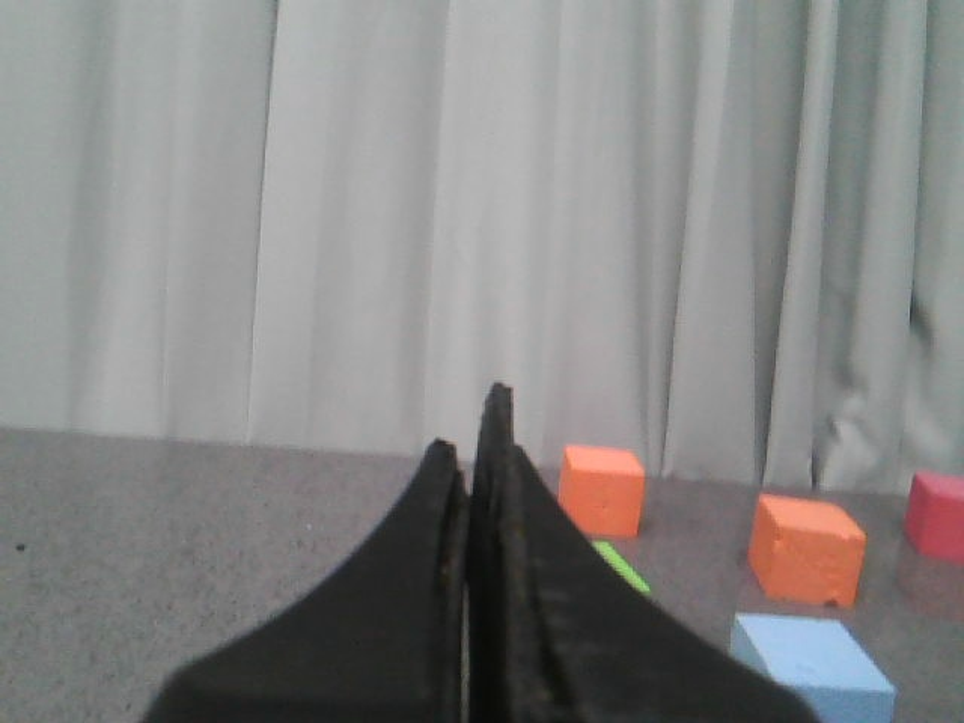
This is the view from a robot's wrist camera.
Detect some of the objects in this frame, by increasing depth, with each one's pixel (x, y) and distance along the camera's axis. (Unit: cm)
1. light blue block: [820, 660]; 38.5 cm
2. orange cube: [811, 552]; 54.9 cm
3. orange cube: [601, 490]; 62.7 cm
4. red cube: [934, 515]; 65.0 cm
5. white curtain: [708, 238]; 74.1 cm

